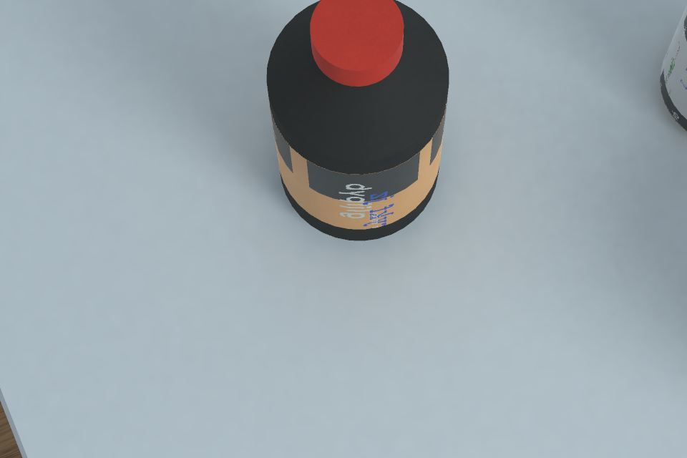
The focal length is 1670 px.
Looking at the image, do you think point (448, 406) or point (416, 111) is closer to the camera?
point (416, 111)

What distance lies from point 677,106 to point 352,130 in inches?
6.18

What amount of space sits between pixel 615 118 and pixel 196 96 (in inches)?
6.56

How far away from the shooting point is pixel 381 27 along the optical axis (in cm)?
53.4

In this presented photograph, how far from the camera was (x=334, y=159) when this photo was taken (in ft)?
1.85

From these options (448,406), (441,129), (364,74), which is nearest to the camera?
(364,74)

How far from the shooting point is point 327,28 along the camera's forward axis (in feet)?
1.75

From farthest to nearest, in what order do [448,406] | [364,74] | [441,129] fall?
1. [448,406]
2. [441,129]
3. [364,74]

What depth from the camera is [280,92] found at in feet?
1.85

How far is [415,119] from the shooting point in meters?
0.56

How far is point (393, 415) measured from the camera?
24.71 inches

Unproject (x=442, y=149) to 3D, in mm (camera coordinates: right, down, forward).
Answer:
(39, -31, 659)

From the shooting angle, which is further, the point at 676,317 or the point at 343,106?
the point at 676,317

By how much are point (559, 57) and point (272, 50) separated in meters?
0.15

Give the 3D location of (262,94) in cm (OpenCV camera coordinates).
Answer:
(-3.2, -5.4, 66.7)

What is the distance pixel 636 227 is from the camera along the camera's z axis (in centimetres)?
64.9

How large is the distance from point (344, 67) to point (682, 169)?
185 millimetres

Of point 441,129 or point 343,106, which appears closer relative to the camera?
point 343,106

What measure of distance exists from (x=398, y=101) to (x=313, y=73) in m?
0.03

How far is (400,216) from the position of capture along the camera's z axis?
0.63 meters

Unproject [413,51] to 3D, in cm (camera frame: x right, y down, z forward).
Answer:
(2.3, -5.9, 55.5)

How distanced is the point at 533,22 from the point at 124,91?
0.17 metres

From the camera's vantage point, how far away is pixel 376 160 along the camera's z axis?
563 mm
